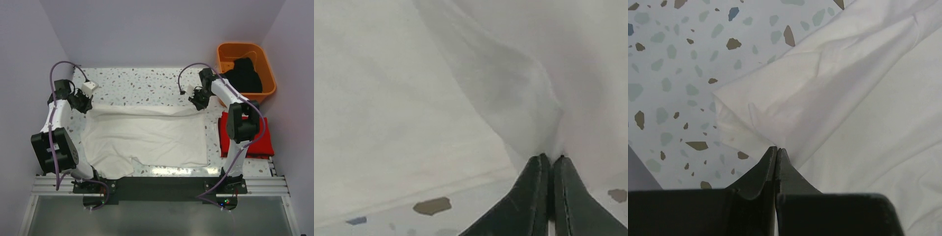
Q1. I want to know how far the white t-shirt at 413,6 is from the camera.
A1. 0.19 m.

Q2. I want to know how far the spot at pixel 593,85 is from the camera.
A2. 0.19 m.

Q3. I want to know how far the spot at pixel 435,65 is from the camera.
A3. 0.20 m.

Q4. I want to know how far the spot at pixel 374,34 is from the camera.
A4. 0.19 m.

